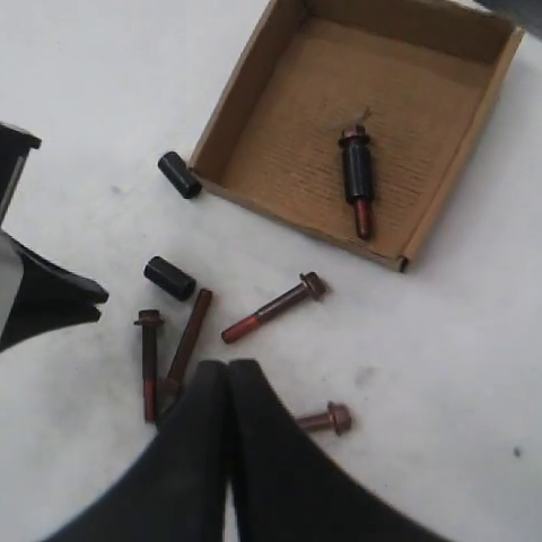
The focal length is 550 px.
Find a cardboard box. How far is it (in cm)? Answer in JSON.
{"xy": [427, 62], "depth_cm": 37.5}
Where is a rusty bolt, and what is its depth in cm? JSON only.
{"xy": [339, 420], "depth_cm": 31.5}
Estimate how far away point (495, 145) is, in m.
0.346
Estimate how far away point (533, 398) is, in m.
0.299
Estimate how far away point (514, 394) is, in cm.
30.2
